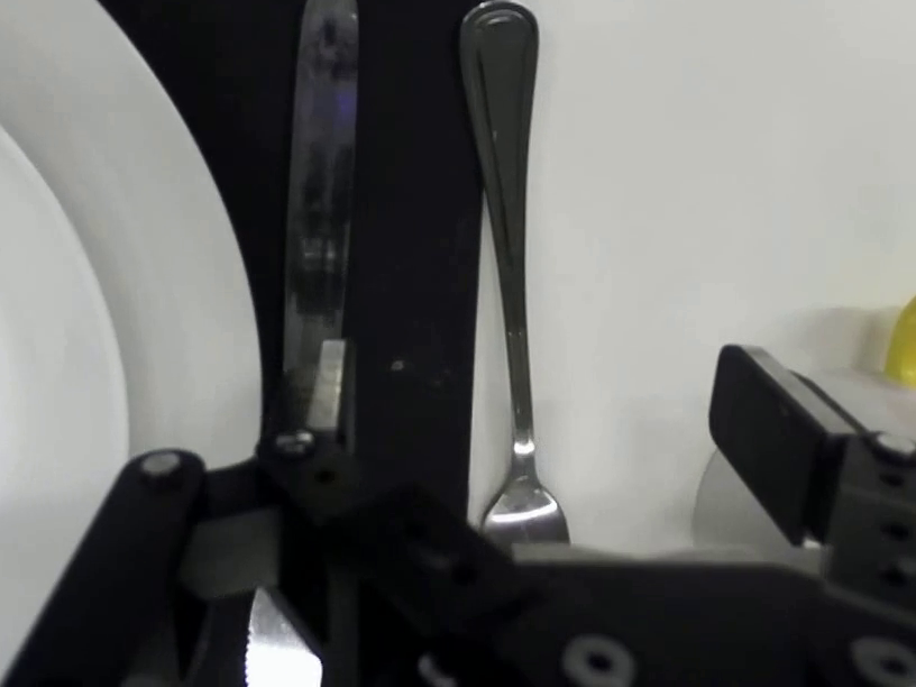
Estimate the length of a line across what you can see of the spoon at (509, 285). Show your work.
Actual span ≈ 14.3 cm
Edges: (492, 0), (525, 542)
Span in the image = √((525 − 492)² + (542 − 0)²) = 543 px
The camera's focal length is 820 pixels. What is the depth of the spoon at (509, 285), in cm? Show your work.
Distance from the camera = focal length × actual span ÷ span in the image = 820 × 14.3 ÷ 543 = 21.6 cm
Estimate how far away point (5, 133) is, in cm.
15.9
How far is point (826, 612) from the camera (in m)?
0.091
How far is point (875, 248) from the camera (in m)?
0.218
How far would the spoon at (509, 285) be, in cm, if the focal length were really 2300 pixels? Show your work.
Distance from the camera = focal length × actual span ÷ span in the image = 2300 × 14.3 ÷ 543 = 60.6 cm
